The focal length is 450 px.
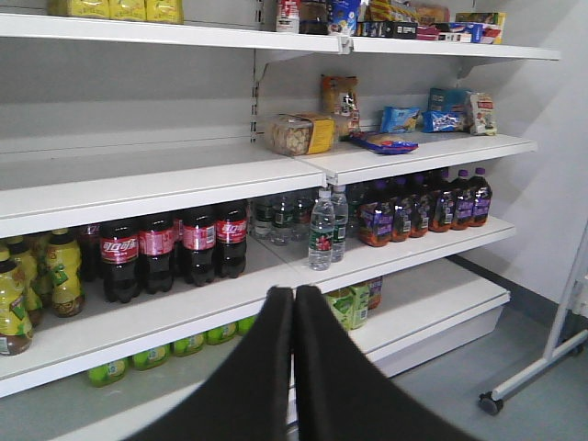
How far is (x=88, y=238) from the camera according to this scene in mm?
1002

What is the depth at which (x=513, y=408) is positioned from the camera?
4.503ft

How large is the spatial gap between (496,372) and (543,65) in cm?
108.7

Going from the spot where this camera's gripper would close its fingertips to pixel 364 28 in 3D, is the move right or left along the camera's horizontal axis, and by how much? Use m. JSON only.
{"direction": "right", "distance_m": 0.175}

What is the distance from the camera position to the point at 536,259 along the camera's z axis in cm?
179.2

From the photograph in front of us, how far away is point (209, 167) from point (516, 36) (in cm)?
133.1

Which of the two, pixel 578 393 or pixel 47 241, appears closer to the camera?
pixel 47 241

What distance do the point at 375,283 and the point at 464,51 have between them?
2.387ft

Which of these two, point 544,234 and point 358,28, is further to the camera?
point 544,234

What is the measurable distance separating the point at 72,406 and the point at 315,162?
2.626ft

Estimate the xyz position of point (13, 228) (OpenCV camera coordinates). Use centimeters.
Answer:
(-43.1, 3.5, 71.2)

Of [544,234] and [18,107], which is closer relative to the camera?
[18,107]

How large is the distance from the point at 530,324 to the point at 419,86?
3.394 ft

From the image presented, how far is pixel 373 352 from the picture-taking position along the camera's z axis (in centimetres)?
131.5

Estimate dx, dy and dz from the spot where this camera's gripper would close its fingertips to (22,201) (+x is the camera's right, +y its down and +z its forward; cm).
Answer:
(-45.4, -3.7, 65.5)

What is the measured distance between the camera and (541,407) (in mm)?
1385

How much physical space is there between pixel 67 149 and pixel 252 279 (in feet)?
1.728

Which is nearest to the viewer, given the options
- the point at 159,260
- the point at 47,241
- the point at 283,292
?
the point at 283,292

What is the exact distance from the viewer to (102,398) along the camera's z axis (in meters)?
1.074

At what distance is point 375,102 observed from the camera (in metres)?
1.533

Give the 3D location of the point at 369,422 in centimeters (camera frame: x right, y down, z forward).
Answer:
(1.1, 2.9, 6.2)

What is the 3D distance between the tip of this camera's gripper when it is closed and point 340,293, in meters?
1.211

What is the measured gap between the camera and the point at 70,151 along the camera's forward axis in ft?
3.411

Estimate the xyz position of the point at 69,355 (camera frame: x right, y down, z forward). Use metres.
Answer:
(-0.411, 0.276, 0.850)

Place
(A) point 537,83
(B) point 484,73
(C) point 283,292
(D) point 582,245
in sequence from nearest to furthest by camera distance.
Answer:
(C) point 283,292
(D) point 582,245
(A) point 537,83
(B) point 484,73

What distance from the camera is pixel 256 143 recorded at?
126.6 cm

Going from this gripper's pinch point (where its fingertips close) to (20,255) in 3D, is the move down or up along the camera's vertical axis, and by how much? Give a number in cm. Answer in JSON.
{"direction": "down", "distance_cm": 6.1}
